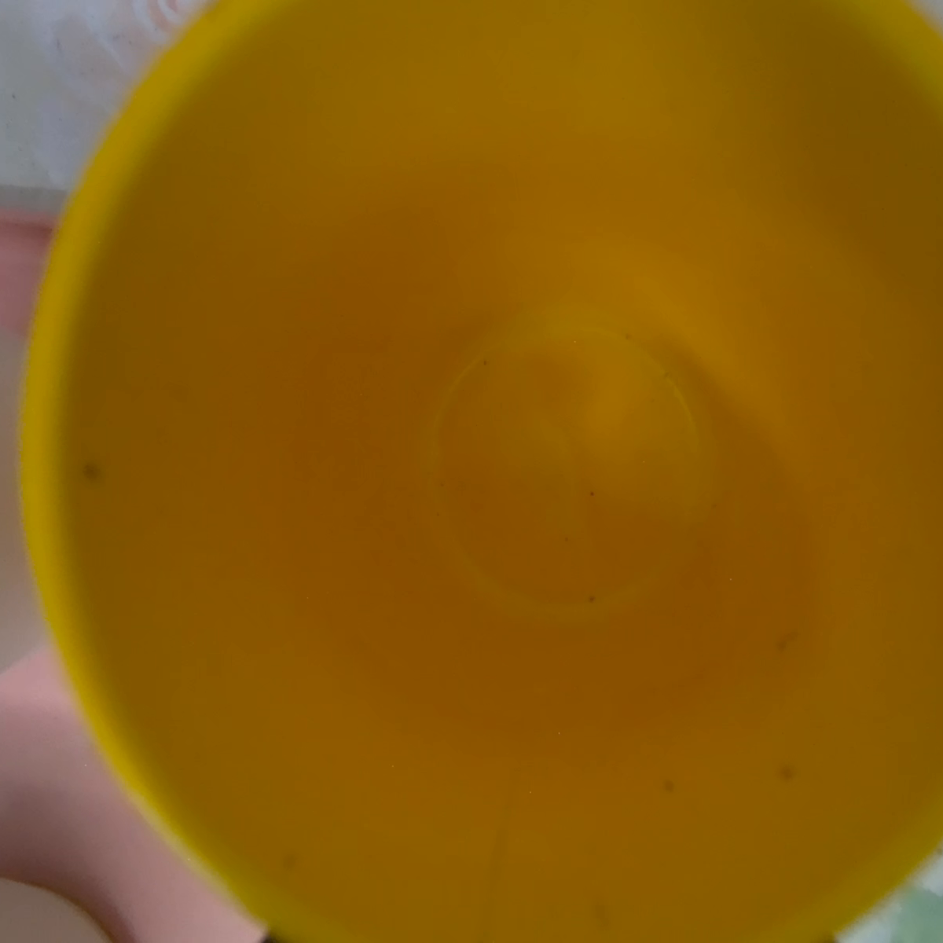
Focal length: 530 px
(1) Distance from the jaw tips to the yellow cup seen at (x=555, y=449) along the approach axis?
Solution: approximately 0.056 metres
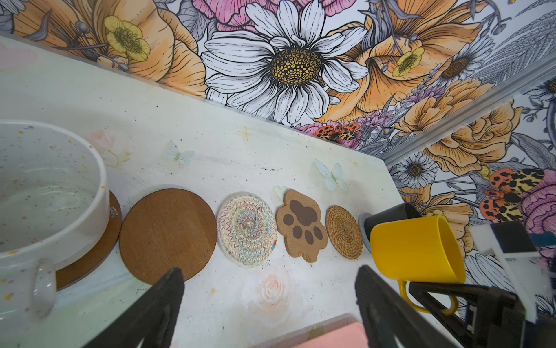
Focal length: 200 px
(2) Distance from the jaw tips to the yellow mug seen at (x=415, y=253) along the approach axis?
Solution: approximately 0.114 metres
